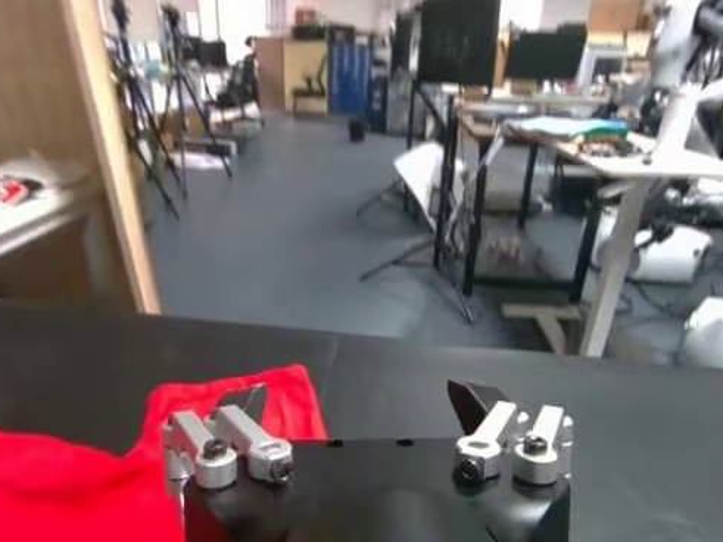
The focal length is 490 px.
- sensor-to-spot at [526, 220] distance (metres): 3.28
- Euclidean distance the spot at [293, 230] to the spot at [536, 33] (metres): 2.14
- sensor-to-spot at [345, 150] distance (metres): 5.19
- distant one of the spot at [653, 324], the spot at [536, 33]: spot at [536, 33]
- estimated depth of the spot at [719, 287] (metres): 2.41
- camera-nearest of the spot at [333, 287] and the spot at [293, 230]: spot at [333, 287]
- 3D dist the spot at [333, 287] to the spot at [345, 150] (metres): 3.16
